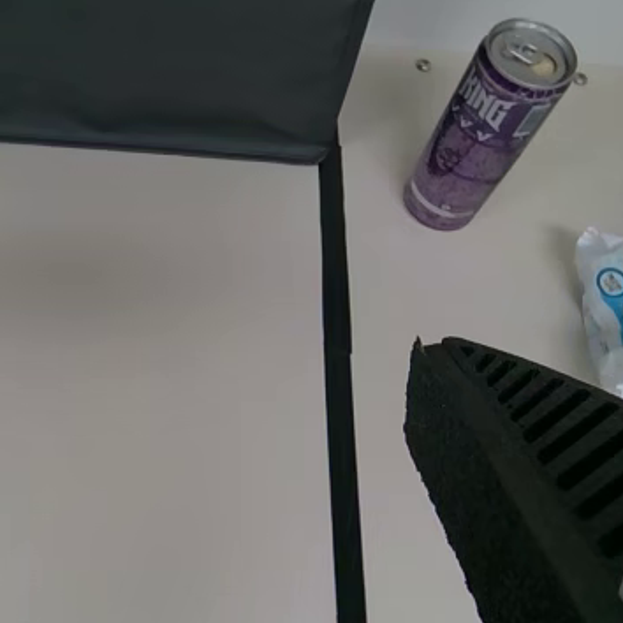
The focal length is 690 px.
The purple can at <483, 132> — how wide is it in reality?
55 millimetres
